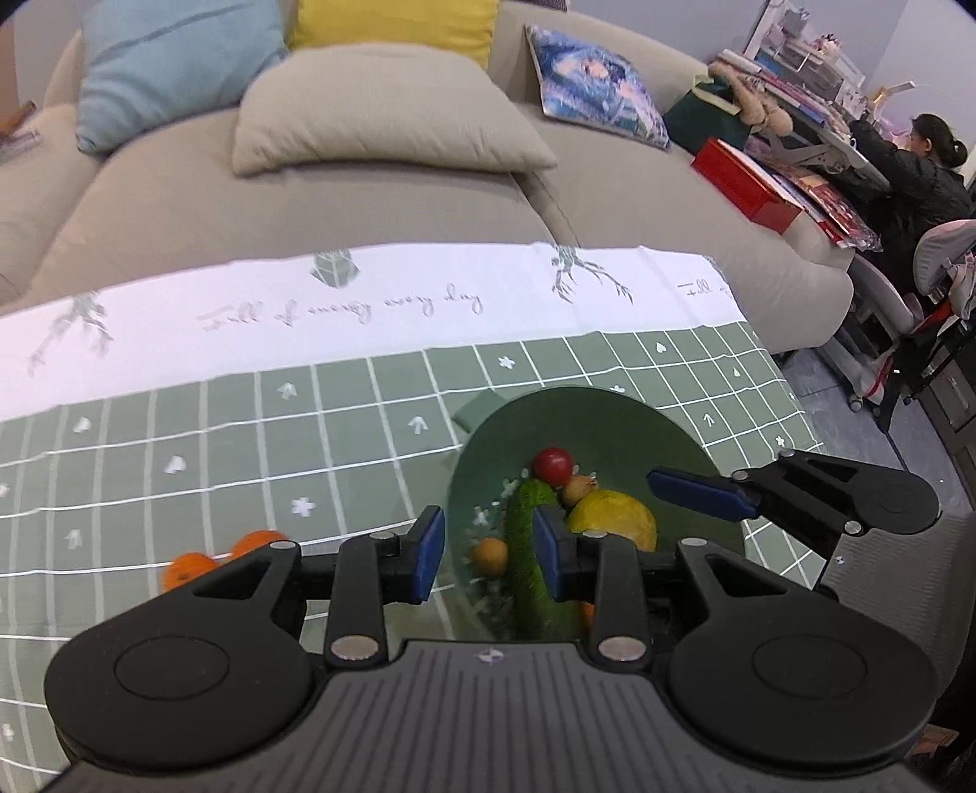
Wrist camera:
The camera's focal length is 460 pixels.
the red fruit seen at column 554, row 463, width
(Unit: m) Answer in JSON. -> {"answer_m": 0.028}
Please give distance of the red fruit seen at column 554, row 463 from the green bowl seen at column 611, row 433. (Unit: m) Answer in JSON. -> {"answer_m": 0.047}
